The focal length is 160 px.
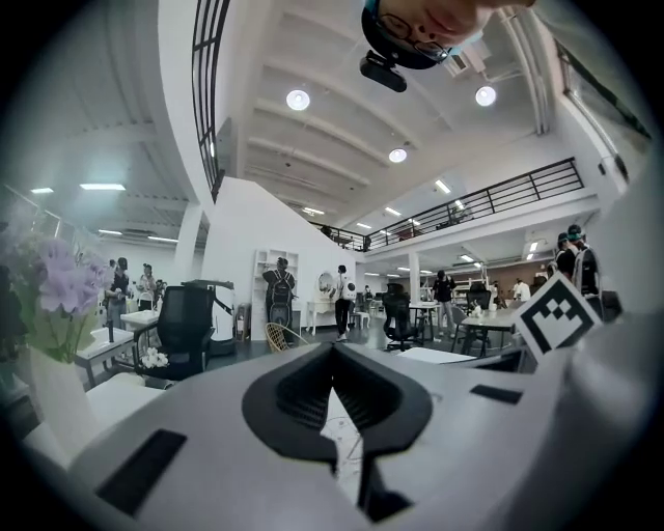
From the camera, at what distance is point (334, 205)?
32.990 ft

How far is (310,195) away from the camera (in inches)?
352.54

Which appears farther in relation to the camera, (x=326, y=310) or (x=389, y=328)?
(x=326, y=310)

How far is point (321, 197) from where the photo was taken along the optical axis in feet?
30.101

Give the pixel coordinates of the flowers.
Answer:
(63, 285)

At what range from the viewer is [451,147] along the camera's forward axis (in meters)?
4.020

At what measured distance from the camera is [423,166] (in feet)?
17.014

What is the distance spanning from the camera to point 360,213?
8.797m

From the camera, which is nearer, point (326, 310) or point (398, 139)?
point (326, 310)

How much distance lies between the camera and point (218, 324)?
195.7 centimetres

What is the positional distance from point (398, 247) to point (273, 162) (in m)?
6.795

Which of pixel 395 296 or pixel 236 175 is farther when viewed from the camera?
pixel 236 175

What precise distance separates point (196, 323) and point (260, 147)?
7.217m

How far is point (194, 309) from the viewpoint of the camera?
1176 millimetres

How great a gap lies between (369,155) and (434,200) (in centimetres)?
426.4

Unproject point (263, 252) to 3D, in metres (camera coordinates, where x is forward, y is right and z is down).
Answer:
(3.691, -1.673, -0.324)

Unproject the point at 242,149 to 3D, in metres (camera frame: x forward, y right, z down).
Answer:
(4.716, -3.378, -4.435)

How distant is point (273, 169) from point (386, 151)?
5.334 metres
